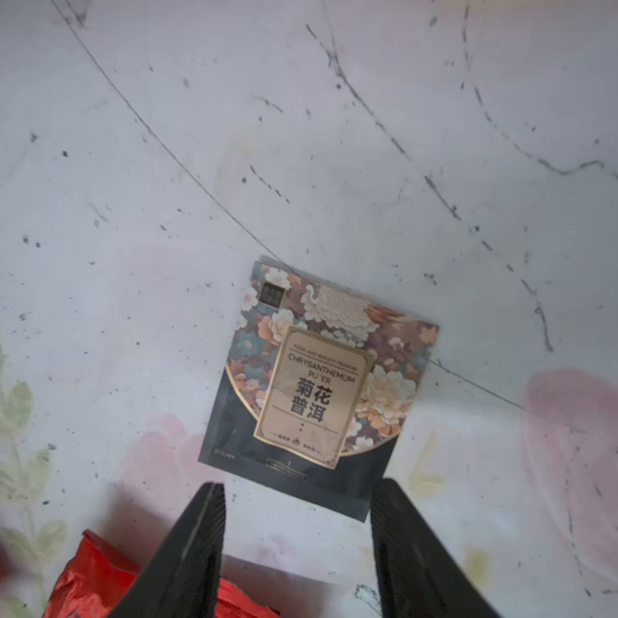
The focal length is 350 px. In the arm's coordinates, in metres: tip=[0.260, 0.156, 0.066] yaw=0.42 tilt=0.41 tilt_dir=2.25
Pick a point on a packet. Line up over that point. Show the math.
Packet: pixel (328, 357)
Going straight down, the gripper lands at: (311, 417)
Gap right in the picture ≈ 0.007 m
Gap up in the picture ≈ 0.026 m
Picture right, in the arm's axes = (cos(yaw), sin(yaw)) = (cos(0.42), sin(0.42)) = (0.913, 0.408)
Picture up, in the arm's axes = (-sin(yaw), cos(yaw)) = (-0.408, 0.913)
Move = gap right · picture right + gap up · picture up = 0.007 · (0.913, 0.408) + 0.026 · (-0.408, 0.913) = (-0.004, 0.027) m
New position = tip + move = (0.260, 0.156) + (-0.004, 0.027) = (0.256, 0.183) m
Length of the move = √((-0.004)² + 0.027²) = 0.027 m
Already lined up (within 0.02 m)? 0.027 ≥ 0.02, so no
